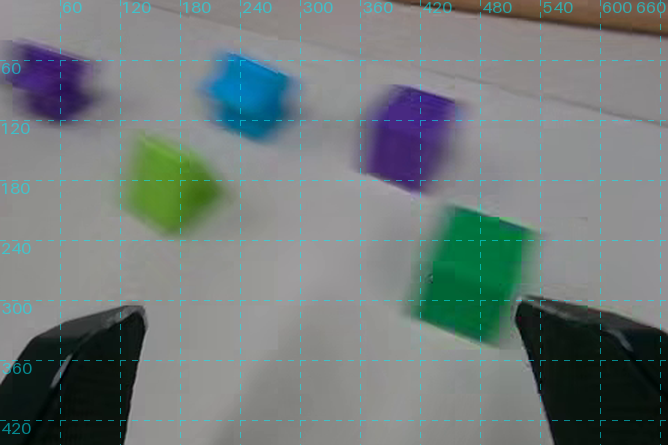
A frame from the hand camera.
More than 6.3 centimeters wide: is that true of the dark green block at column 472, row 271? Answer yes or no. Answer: No
